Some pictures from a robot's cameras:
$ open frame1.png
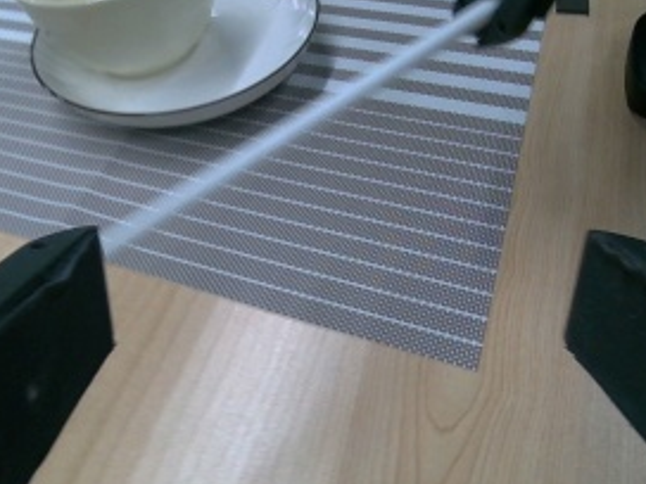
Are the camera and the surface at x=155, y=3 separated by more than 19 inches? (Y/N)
N
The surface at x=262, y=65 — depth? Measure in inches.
12.9 inches
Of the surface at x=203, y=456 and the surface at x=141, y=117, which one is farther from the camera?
the surface at x=141, y=117
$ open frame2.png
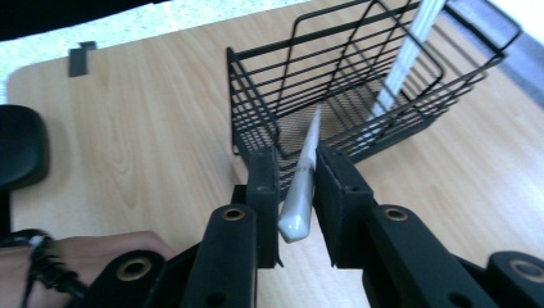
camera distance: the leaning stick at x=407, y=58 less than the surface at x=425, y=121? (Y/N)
Y
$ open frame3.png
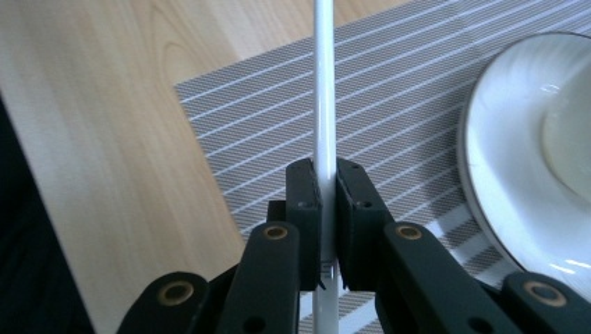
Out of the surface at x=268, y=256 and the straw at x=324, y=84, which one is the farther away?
the straw at x=324, y=84
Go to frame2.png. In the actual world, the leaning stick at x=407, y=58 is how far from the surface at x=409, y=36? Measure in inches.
0.7 inches
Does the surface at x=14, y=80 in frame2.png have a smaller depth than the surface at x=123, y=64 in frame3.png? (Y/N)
N
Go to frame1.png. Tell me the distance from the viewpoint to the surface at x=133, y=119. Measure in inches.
10.8 inches
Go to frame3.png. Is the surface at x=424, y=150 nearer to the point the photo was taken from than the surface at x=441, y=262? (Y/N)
N
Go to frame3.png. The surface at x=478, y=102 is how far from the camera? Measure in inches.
8.3 inches
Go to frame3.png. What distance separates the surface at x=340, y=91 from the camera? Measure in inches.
8.3 inches
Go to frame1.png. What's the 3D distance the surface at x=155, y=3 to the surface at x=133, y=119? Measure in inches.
2.5 inches
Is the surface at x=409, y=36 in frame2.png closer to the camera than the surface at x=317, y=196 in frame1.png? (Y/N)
Y
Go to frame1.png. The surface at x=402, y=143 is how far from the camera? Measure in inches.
11.4 inches
